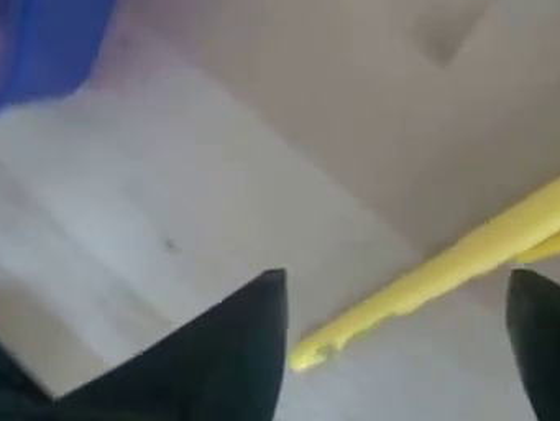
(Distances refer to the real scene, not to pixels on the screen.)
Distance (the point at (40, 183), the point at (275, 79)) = 4.8 inches
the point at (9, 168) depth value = 9.5 inches
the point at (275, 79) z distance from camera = 6.4 inches
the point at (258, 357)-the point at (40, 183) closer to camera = The point at (258, 357)
